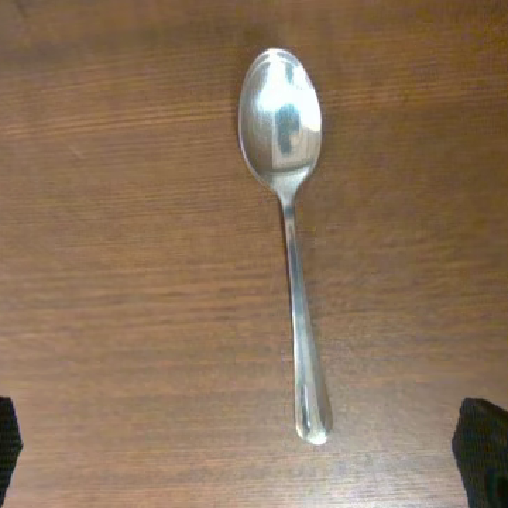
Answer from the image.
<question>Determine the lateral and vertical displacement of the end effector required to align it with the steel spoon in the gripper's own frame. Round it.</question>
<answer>Right 2 cm, up 4 cm.</answer>
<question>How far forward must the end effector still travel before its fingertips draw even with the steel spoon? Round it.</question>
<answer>Roughly 16 cm.</answer>
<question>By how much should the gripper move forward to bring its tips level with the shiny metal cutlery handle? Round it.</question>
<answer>Roughly 11 cm.</answer>
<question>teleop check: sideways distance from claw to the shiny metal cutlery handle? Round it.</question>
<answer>Right 4 cm.</answer>
